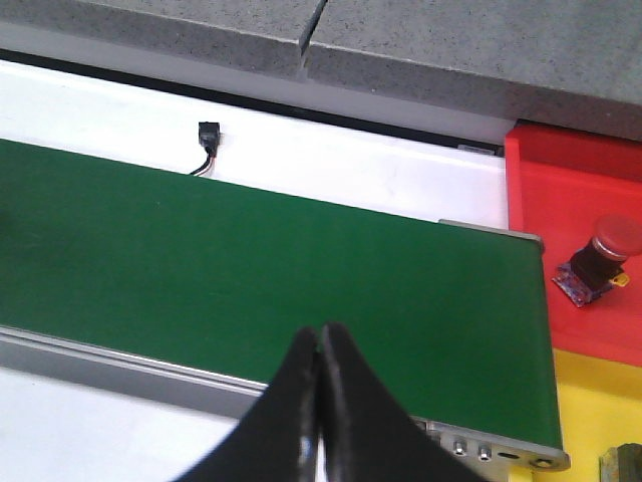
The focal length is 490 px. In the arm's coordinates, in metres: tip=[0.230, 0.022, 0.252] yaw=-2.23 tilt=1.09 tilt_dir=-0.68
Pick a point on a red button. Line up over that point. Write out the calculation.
Red button: pixel (618, 231)
Going straight down, the gripper lands: below the image
Gap right in the image: about 0.224 m
Gap up in the image: about 0.191 m
Image right, in the arm's axes = (cos(yaw), sin(yaw)) = (cos(-2.23), sin(-2.23)) = (-0.612, -0.790)
Image up, in the arm's axes = (-sin(yaw), cos(yaw)) = (0.790, -0.612)
Move = gap right * image right + gap up * image up = 0.224 * (-0.612, -0.790) + 0.191 * (0.790, -0.612) = (0.014, -0.294) m
Goal = tip + move = (0.230, 0.022) + (0.014, -0.294) = (0.244, -0.272) m
Distance to move = sqrt(0.014^2 + (-0.294)^2) = 0.294 m
Lined up to begin with (within 0.02 m)? 0.294 >= 0.02, so no
